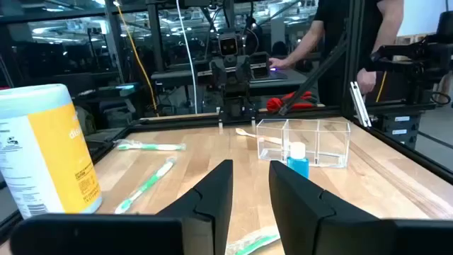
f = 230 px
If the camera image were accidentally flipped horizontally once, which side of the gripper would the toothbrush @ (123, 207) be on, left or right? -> right
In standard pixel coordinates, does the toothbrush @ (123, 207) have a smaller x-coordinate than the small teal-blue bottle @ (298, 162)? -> yes
